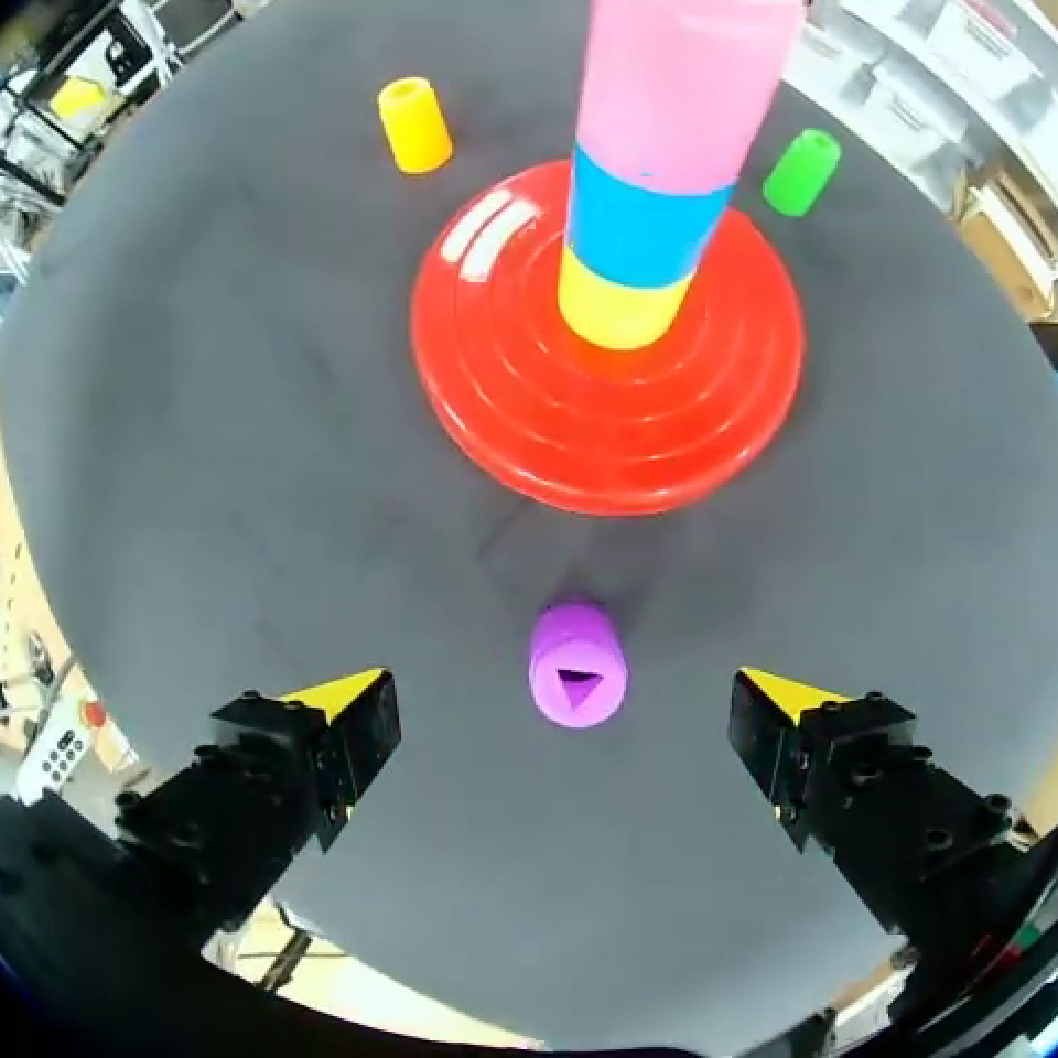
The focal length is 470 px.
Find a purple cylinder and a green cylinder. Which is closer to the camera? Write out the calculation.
Purple cylinder: pixel (576, 664), depth ≈ 13.9 cm
Green cylinder: pixel (801, 170), depth ≈ 16.6 cm
Depths: 13.9 < 16.6
Answer: purple cylinder
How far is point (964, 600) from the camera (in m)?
0.199
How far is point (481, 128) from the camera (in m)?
0.192
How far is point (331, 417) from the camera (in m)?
0.189
